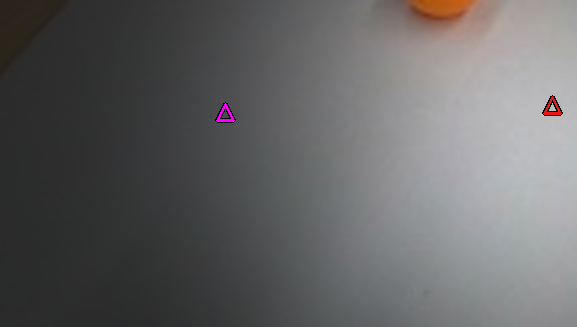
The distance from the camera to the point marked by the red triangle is 32.5 centimetres.
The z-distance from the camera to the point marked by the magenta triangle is 35.1 centimetres.
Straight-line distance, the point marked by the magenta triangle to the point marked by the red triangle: 14.9 centimetres.
